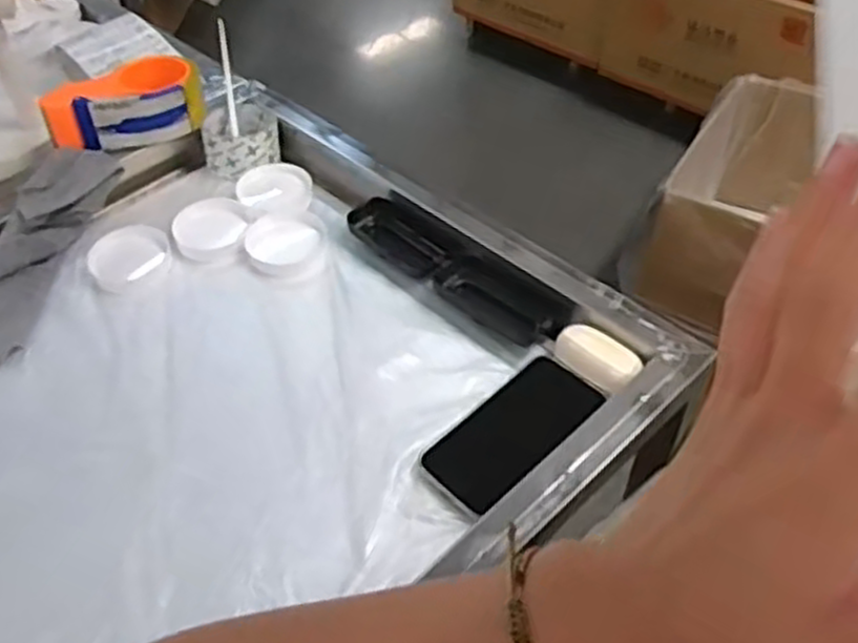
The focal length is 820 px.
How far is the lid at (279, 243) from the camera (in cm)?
80.4
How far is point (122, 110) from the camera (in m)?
0.854
